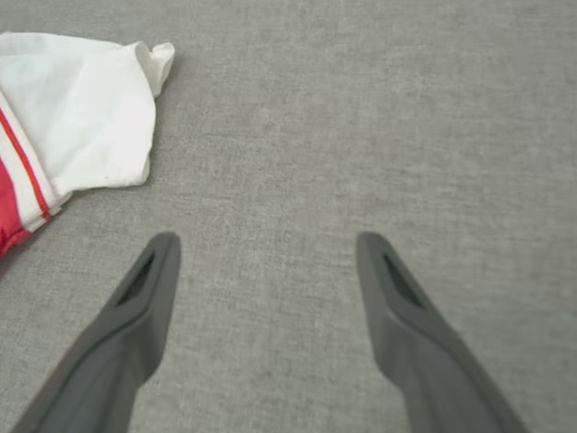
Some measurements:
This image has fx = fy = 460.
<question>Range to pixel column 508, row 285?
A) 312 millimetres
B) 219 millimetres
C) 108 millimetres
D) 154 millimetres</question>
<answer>D</answer>
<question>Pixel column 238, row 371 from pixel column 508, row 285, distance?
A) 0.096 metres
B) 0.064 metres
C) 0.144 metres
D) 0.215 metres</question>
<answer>A</answer>
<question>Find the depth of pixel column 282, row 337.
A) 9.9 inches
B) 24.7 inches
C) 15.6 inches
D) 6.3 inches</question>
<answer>D</answer>
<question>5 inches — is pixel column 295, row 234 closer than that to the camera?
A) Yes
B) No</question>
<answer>B</answer>
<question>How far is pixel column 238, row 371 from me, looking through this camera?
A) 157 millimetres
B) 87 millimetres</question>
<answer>A</answer>
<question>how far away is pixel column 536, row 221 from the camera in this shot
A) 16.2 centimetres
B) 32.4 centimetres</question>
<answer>A</answer>
